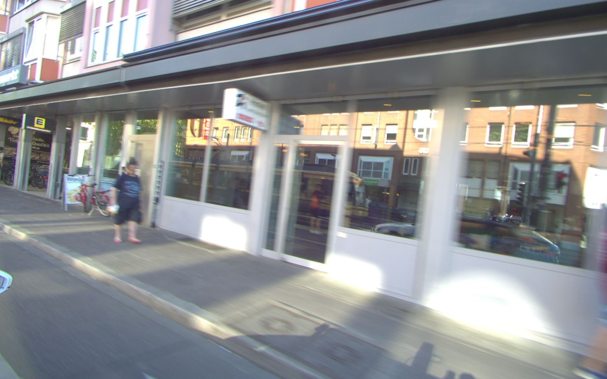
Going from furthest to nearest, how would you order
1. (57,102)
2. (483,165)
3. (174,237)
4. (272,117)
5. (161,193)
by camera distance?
(483,165)
(57,102)
(161,193)
(174,237)
(272,117)

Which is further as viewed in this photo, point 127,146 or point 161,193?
point 127,146

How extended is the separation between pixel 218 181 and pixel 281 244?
4.52 meters

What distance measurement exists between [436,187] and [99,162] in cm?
968

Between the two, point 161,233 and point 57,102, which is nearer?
point 161,233

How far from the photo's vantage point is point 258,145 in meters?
6.17

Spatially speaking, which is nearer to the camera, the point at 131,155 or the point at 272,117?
the point at 272,117

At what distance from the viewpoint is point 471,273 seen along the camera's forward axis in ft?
13.6

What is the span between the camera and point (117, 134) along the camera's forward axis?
454 inches

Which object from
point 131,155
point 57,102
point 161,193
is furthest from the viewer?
point 57,102

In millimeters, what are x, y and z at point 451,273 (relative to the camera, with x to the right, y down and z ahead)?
(2017, 1002, 4287)

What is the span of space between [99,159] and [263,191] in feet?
21.7

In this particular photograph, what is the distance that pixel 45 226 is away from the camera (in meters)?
7.22

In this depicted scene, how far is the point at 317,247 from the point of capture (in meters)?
9.39

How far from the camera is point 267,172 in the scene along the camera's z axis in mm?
6064

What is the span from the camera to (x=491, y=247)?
753cm

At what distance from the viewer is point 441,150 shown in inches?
173

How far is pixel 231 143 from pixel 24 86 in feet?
24.3

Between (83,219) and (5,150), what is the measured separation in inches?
512

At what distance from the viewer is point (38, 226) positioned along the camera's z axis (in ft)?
23.7

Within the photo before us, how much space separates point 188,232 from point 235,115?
327 cm

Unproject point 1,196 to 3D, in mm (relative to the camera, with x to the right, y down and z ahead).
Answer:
(-11797, -54, 12128)

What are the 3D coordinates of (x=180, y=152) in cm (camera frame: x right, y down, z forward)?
(-327, -116, 819)
